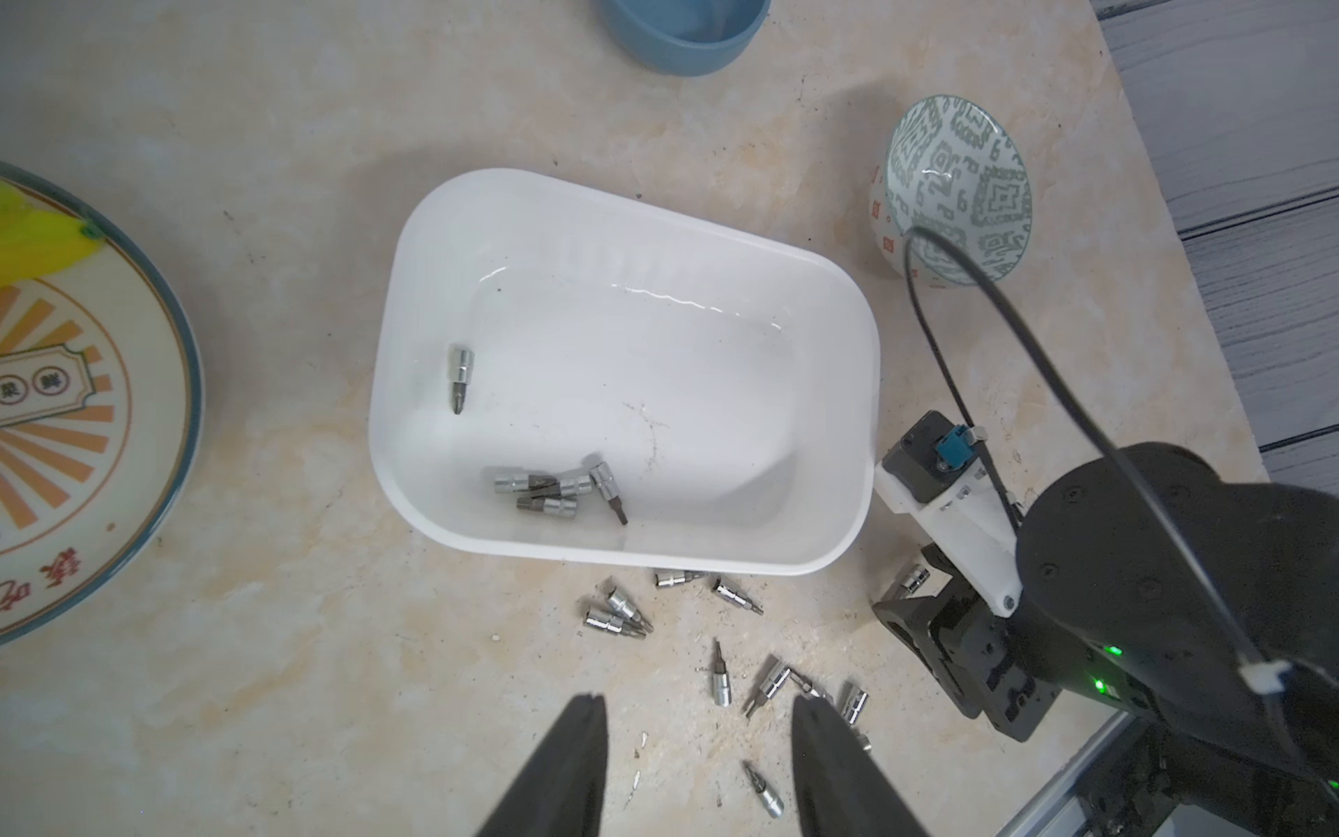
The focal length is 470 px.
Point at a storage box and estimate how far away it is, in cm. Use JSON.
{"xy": [651, 363], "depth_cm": 29.3}
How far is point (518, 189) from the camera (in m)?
0.230
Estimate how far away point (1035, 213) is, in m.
0.399
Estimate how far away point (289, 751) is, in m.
0.229
